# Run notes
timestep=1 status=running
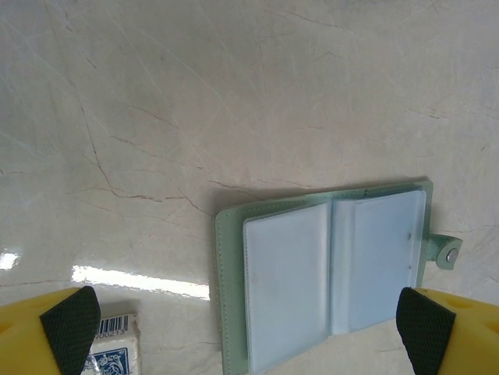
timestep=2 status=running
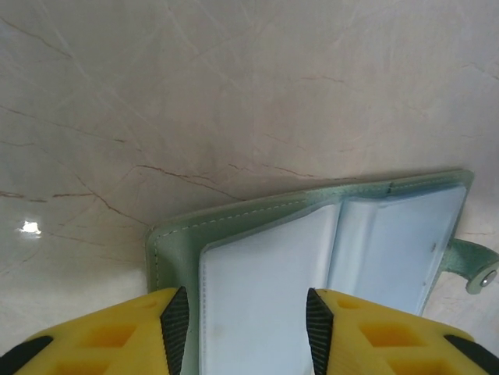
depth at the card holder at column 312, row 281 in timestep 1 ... 18.8 cm
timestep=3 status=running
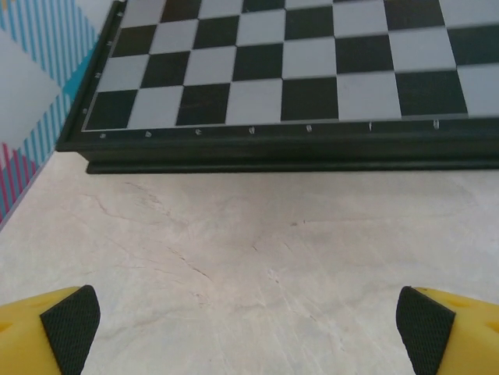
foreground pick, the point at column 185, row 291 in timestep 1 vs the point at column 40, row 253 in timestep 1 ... The point at column 40, row 253 in timestep 1
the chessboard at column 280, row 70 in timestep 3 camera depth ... 23.5 cm
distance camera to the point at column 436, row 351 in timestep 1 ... 7.5 cm
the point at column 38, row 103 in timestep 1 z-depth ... 13.4 cm
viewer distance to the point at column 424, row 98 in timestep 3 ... 20.2 cm
